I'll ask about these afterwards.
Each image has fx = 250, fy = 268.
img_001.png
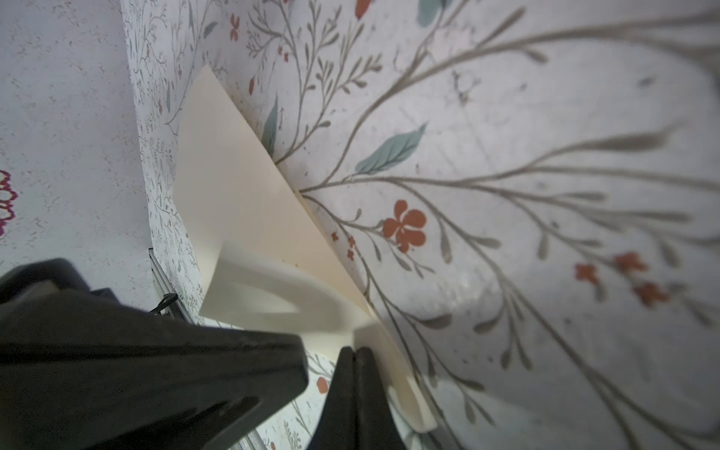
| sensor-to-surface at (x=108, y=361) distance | 0.06 m |
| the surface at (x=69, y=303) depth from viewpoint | 0.07 m |
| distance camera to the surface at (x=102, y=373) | 0.06 m |
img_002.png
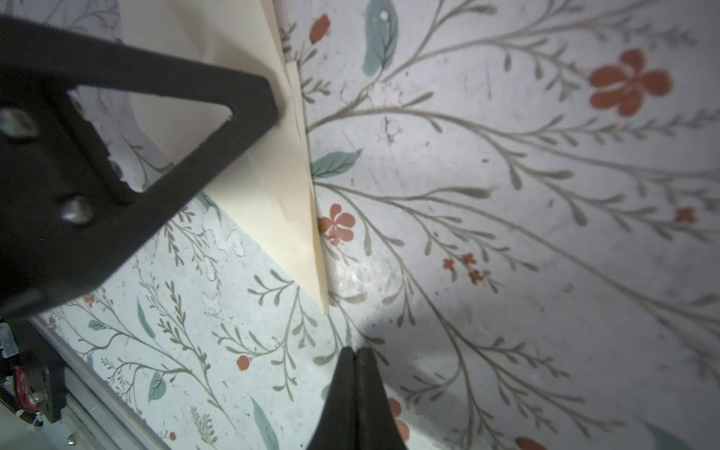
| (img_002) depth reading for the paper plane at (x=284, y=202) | 0.11 m |
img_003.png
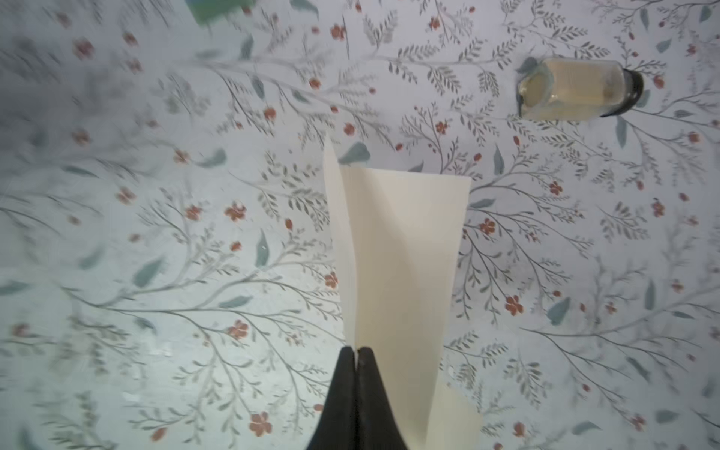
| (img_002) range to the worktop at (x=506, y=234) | 0.07 m |
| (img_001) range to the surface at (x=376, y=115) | 0.08 m |
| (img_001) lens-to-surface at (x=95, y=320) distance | 0.07 m |
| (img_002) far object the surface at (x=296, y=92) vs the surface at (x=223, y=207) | the surface at (x=223, y=207) |
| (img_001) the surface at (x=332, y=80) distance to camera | 0.09 m |
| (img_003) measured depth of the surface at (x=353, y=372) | 0.08 m |
